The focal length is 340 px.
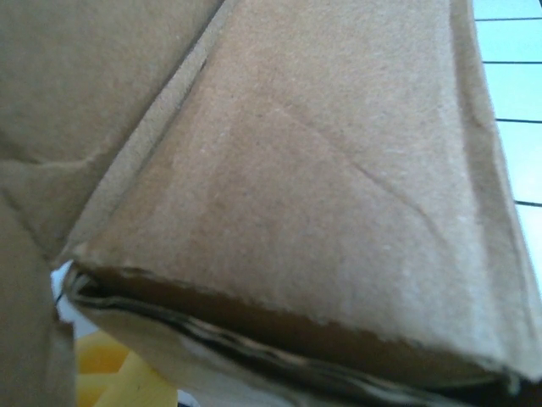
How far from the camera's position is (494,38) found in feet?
1.296

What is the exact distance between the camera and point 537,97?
0.324 metres

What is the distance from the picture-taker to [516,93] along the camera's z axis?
0.332 metres

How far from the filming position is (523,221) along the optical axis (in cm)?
24.8

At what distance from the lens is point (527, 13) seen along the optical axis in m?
0.417

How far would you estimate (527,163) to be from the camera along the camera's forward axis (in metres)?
0.279

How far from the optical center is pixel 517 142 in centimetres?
29.4
